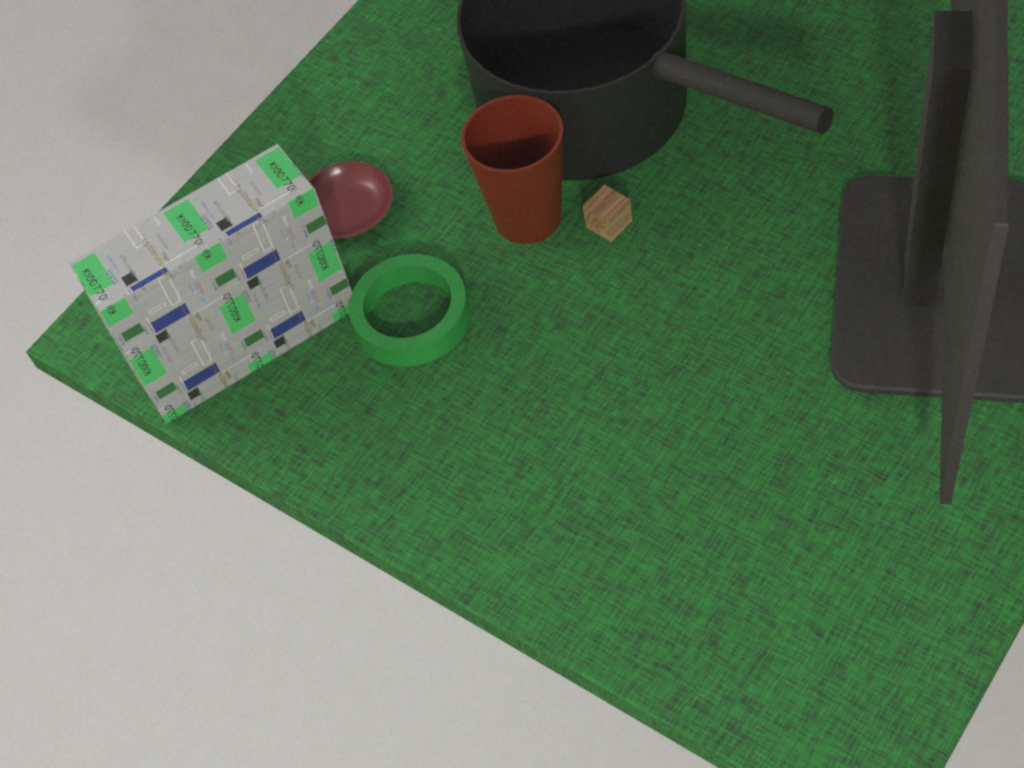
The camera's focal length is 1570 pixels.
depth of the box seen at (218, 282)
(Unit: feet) 4.1
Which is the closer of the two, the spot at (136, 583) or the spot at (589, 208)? spot at (589, 208)
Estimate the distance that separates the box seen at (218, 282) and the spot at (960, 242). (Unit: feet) 1.8
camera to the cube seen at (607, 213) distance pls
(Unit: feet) 4.4
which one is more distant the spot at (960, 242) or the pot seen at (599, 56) pot seen at (599, 56)
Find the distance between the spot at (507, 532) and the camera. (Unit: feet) 4.0
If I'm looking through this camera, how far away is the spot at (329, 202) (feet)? 4.7
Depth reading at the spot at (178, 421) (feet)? 4.3
